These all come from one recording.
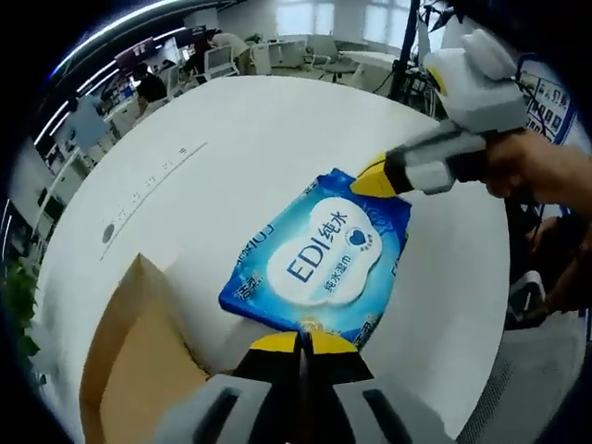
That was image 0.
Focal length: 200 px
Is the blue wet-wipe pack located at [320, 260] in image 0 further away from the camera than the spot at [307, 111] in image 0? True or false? false
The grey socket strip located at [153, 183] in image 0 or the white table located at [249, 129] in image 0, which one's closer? the grey socket strip
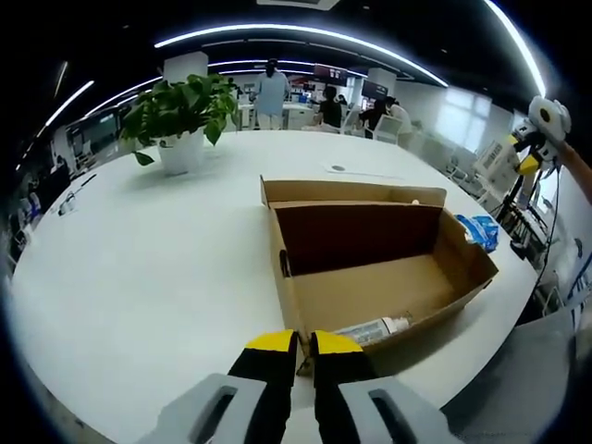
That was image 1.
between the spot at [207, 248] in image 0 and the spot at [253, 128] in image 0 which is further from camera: the spot at [253, 128] in image 0
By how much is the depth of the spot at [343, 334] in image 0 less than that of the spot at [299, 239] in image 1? 11.2 cm
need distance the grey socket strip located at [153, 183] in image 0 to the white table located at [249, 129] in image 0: 20.2 cm
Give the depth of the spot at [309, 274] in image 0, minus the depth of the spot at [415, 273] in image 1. -13.1 cm
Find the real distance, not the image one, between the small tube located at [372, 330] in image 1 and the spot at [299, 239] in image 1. 13.3 cm
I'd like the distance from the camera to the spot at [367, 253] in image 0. 15.4 cm
